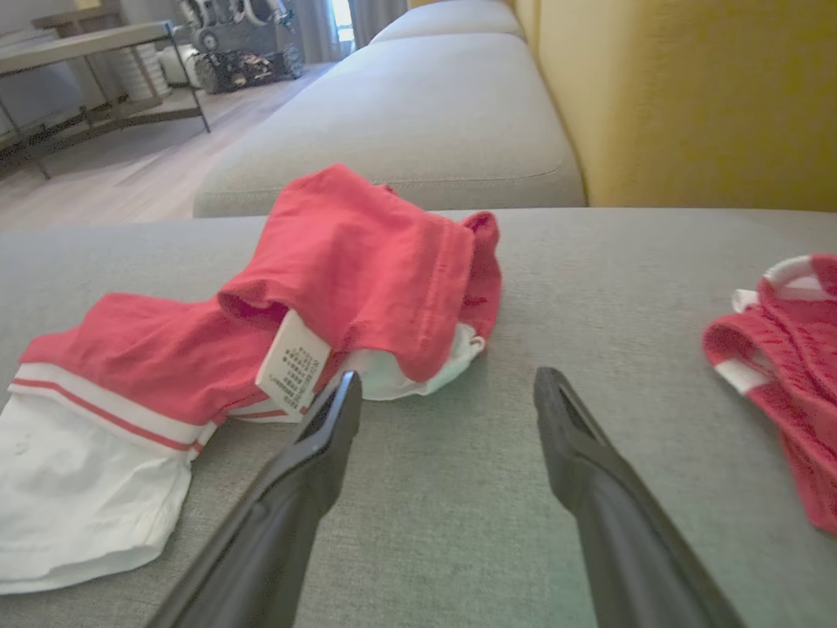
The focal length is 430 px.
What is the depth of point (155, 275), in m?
0.331
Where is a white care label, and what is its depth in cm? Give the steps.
Position in the image: (298, 354)
Opposite edges: (276, 404), (311, 331)
Size in pixels = sqrt((311 - 276)**2 + (404 - 331)**2) = 81 px
Physical size ~ 3.1 cm
Distance from the camera = focal length * physical size / size in pixels = 430 * 3.1 / 81 = 16.5 cm
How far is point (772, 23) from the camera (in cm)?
36.4
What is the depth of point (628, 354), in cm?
22.5
